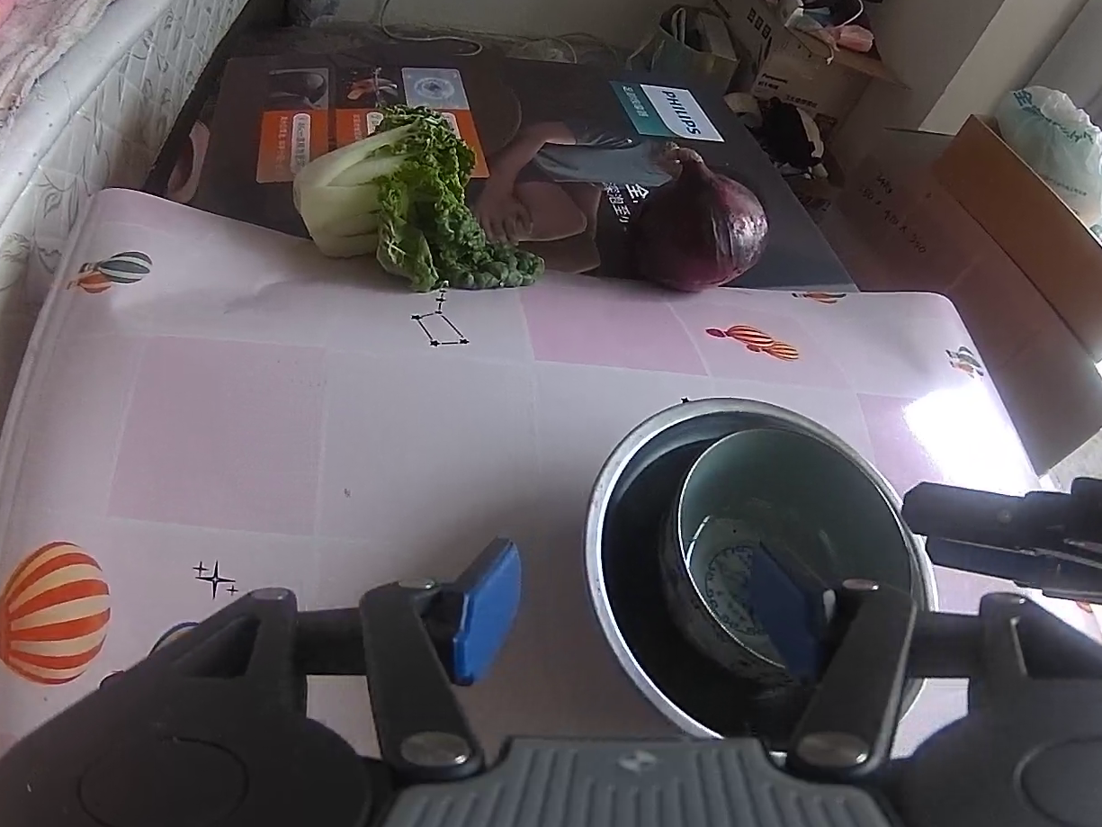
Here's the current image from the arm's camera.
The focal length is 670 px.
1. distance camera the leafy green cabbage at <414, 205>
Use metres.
It's roughly 0.383 metres from the lens.
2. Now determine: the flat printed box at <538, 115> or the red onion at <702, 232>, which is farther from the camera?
The flat printed box is deeper.
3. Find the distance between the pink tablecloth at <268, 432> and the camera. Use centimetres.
I'd say 27.6 centimetres.
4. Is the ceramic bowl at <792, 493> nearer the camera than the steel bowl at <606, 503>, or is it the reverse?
The steel bowl, I think.
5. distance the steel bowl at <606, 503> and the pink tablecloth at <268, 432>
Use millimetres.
Around 160 millimetres, point to point.
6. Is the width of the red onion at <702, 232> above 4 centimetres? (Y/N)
Y
